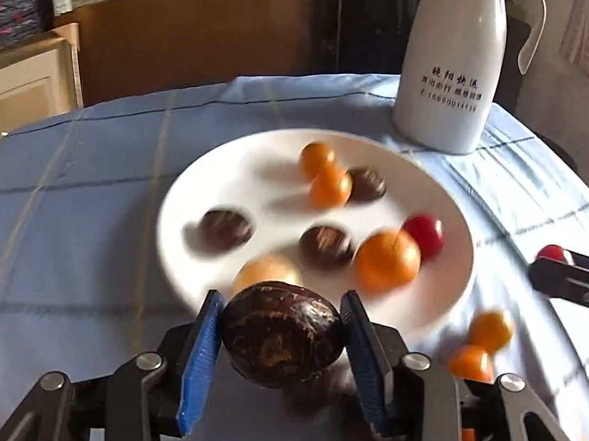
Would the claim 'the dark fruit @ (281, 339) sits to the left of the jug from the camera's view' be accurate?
Yes.

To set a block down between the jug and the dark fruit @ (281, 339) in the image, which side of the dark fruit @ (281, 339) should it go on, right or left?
Right.

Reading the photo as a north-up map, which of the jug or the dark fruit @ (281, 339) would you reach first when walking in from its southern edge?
The dark fruit.

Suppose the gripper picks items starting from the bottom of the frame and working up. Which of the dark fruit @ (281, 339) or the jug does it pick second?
The jug.

